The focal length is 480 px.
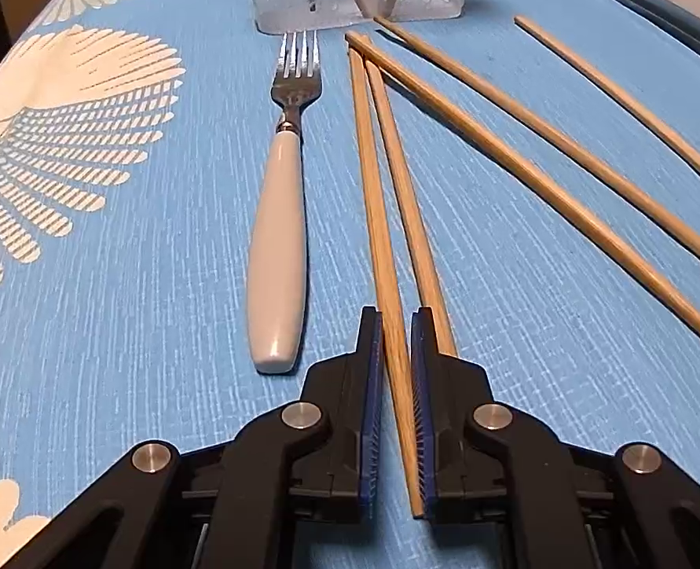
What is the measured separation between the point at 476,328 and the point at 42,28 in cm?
38.9

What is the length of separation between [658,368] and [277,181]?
0.446 ft

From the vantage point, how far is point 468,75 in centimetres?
21.7

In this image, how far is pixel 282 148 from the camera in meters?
0.174

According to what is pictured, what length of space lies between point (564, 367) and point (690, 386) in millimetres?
41

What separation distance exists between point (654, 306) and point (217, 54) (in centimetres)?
25.1

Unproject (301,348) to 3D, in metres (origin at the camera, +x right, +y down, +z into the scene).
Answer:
(-0.013, 0.018, 0.131)

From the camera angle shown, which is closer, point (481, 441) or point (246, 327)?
point (481, 441)

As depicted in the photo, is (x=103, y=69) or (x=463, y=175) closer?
(x=463, y=175)

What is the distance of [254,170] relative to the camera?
0.181 m

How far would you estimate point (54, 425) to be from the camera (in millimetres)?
112

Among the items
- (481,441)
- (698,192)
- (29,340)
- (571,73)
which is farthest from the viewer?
(571,73)

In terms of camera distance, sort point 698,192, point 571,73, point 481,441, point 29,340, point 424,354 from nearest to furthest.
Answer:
point 481,441 → point 424,354 → point 29,340 → point 698,192 → point 571,73

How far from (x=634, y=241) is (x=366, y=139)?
0.363ft

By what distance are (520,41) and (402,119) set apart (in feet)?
0.411

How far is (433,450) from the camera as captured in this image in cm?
7.7

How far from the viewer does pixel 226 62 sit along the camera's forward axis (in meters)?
0.241

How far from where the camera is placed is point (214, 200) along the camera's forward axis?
17.1cm

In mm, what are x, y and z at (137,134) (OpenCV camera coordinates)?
(-99, -64, 199)

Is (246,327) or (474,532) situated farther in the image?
(246,327)

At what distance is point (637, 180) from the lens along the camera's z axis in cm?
17.3

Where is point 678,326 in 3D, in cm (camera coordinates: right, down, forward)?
(10.1, 1.7, 12.6)

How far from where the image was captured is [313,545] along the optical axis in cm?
9.6
